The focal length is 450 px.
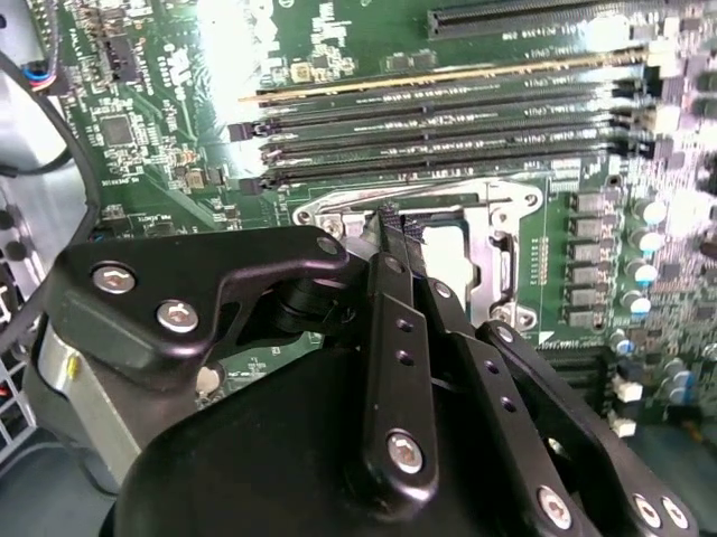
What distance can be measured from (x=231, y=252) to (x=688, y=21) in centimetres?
17.1

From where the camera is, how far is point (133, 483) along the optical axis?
0.052 m

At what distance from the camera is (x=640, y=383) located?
0.190 meters

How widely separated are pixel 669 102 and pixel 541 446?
5.35 inches

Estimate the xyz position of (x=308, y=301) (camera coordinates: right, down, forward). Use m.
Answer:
(-0.012, 0.009, 0.108)

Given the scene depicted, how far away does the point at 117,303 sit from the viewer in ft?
0.222

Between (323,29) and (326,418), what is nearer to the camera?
(326,418)

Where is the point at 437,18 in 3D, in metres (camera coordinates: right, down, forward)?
(0.027, -0.084, 0.149)

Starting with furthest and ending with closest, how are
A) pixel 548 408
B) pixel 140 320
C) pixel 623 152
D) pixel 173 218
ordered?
pixel 173 218
pixel 623 152
pixel 548 408
pixel 140 320

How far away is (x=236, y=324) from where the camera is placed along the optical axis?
0.315 ft

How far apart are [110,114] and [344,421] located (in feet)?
0.570

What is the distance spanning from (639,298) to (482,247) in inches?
2.76

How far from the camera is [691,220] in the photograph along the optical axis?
176 millimetres

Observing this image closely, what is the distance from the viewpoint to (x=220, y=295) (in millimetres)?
81

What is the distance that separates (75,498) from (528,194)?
0.255 metres

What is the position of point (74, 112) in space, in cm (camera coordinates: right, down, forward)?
(-11.8, -6.5, 18.5)

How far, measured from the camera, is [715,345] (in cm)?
19.6

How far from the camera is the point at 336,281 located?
0.364 feet

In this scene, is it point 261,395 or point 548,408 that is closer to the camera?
point 261,395

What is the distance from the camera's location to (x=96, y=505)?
211mm

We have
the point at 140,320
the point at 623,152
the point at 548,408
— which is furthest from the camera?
the point at 623,152

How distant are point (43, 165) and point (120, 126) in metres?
0.053

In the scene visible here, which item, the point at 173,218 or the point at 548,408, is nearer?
the point at 548,408
